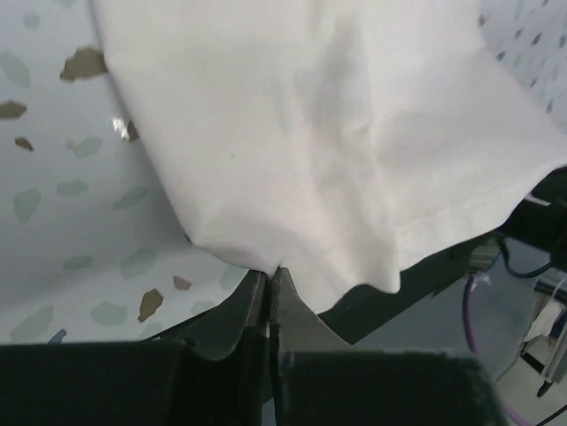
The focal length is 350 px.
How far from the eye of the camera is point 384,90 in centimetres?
20.9

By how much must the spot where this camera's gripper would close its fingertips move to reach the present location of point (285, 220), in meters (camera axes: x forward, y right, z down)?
(0.034, 0.006, -0.022)

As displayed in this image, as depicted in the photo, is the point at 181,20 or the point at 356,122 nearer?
the point at 181,20

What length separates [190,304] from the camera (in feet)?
0.67

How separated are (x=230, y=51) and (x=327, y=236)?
10.5 centimetres

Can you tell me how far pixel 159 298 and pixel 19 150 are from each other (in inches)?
3.82

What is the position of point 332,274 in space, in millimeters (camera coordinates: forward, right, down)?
(184, 23, 31)

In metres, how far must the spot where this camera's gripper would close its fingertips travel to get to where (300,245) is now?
0.03

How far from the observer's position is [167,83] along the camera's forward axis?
14.6cm

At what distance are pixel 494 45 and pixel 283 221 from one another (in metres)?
0.25

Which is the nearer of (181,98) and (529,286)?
(181,98)

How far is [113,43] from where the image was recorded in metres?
0.13

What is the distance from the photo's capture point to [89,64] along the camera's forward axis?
13.1 cm

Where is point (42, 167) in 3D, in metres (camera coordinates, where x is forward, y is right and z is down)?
(0.135, -0.097, -0.019)

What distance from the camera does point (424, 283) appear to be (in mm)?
360

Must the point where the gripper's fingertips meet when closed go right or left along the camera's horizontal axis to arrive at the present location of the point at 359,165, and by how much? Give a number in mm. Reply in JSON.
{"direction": "right", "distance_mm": 48}

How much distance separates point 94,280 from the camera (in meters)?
0.16

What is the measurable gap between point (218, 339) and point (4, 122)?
117 millimetres

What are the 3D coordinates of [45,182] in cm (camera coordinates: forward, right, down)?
(13.7, -9.8, -1.3)

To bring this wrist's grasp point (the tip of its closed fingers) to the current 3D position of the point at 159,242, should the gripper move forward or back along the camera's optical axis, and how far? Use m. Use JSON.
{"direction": "forward", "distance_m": 0.028}

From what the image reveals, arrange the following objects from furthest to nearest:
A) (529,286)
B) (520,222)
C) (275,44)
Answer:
(529,286) > (520,222) > (275,44)

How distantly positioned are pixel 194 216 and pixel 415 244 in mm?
124

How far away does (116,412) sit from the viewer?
0.03 meters

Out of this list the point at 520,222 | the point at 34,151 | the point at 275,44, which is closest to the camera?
the point at 34,151

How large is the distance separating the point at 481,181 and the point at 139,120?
185 millimetres

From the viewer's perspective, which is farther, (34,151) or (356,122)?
(356,122)

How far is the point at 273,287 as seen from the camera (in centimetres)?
11.8
